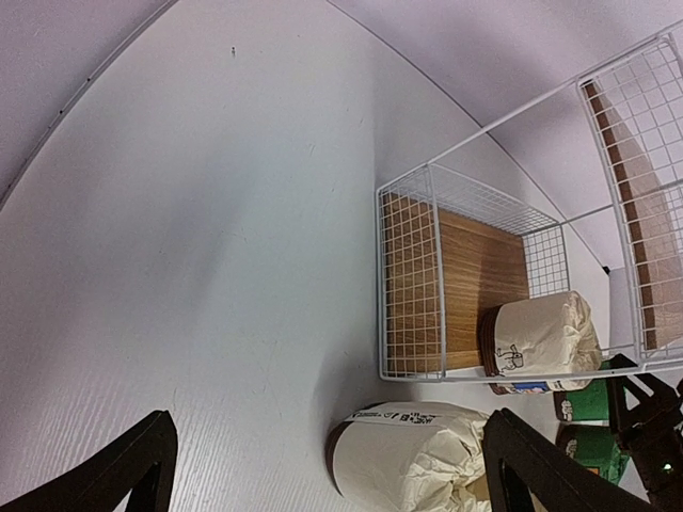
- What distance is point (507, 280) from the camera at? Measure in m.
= 0.474
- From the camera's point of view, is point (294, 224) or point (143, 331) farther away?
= point (294, 224)
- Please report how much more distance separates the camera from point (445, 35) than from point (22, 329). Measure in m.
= 0.270
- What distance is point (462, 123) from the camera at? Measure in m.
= 0.527
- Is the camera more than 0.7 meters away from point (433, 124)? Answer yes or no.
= No.
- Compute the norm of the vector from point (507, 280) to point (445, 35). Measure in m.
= 0.371
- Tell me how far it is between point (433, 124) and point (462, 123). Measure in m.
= 0.080
